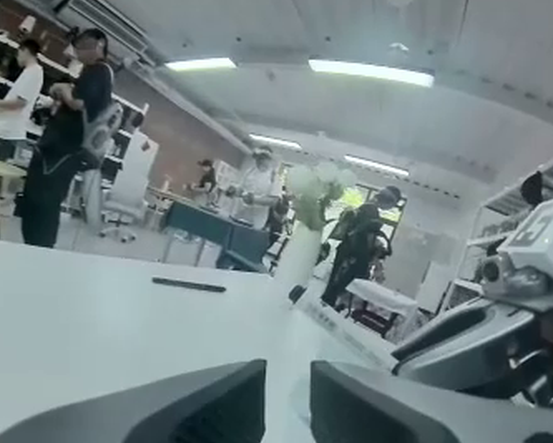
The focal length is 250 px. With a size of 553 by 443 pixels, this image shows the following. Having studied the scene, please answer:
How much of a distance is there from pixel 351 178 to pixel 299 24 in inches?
104.35

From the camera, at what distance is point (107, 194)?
2.98 meters

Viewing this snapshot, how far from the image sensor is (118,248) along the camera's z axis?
9.171ft

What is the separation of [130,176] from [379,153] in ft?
13.66

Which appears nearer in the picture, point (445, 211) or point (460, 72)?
point (460, 72)

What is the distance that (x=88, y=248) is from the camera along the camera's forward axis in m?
2.41

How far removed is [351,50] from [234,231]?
224.1 centimetres

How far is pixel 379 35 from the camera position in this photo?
2.00m

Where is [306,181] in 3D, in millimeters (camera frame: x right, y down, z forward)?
(57, -76, 474)

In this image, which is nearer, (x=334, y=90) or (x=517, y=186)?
(x=517, y=186)

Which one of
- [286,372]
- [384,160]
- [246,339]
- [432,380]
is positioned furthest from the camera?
[384,160]

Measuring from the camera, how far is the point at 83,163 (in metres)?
1.27

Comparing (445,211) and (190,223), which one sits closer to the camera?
(190,223)

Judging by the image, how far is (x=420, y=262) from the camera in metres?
4.81

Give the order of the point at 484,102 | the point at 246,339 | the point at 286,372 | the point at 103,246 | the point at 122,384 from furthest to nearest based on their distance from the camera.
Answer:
the point at 103,246 > the point at 484,102 > the point at 246,339 > the point at 286,372 > the point at 122,384

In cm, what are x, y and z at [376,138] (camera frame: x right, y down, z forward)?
(173.2, -148.3, 414.5)

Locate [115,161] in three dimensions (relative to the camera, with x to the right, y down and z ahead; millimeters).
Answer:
(-2464, -946, 3486)

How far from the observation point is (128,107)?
3.41m

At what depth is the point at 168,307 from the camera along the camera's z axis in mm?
336

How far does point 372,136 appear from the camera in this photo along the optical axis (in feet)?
13.57

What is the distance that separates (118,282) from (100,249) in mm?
2779

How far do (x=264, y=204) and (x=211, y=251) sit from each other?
4.405 feet

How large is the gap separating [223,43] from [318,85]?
1.38m
